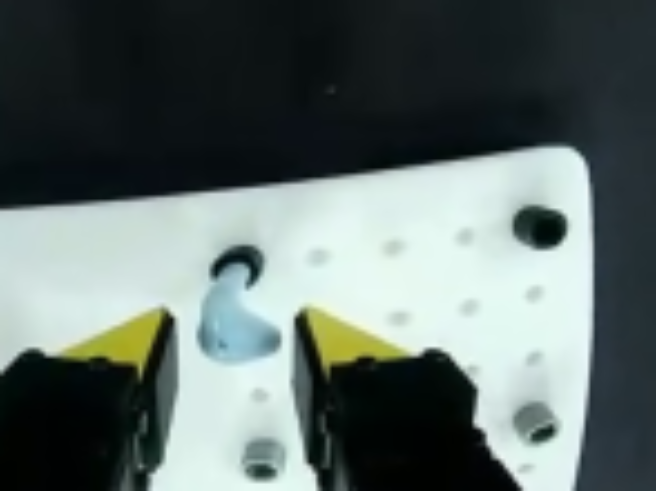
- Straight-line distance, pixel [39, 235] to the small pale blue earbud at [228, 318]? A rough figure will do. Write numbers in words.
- three inches
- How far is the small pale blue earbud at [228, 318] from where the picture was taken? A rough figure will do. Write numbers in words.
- four inches
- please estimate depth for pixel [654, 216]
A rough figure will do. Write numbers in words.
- six inches
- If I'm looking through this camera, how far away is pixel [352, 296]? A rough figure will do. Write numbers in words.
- five inches
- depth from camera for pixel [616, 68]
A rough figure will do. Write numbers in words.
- five inches
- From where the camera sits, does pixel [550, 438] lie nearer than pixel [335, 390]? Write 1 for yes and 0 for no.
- 0
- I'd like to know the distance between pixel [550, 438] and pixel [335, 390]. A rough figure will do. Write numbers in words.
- three inches
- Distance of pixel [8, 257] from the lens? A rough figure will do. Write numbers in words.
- five inches
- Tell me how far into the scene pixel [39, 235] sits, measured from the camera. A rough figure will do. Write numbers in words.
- five inches
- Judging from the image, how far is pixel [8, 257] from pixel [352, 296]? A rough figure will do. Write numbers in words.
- four inches
